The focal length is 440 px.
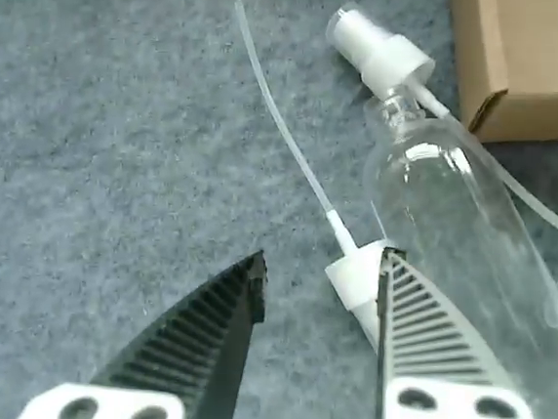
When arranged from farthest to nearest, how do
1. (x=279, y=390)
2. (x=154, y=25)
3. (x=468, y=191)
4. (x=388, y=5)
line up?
(x=154, y=25)
(x=388, y=5)
(x=279, y=390)
(x=468, y=191)

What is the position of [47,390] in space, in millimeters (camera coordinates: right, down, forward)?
(-95, 74, 182)

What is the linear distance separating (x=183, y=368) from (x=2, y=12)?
0.754ft

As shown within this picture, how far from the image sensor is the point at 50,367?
0.604 feet

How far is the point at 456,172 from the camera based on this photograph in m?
0.142

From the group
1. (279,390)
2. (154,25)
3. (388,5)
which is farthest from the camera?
(154,25)

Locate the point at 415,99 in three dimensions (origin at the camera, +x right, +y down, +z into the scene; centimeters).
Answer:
(4.9, -4.0, 16.0)

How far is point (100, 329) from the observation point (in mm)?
183

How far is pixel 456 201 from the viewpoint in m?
0.143

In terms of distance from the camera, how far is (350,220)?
0.172 m

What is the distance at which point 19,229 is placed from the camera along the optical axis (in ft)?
0.657

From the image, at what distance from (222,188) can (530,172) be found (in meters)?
0.118

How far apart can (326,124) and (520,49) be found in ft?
0.259

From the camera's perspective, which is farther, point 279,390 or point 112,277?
point 112,277

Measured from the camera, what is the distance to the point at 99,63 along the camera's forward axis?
0.684 feet

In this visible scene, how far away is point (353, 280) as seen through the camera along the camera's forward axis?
15.0cm

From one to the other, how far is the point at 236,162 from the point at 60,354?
0.108 m

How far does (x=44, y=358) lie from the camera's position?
18.5cm

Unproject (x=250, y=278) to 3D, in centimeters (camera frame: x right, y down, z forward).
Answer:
(-0.8, 1.9, 12.1)

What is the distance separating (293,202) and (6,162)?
140 mm

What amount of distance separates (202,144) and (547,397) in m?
0.156

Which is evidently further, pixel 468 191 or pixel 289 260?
pixel 289 260
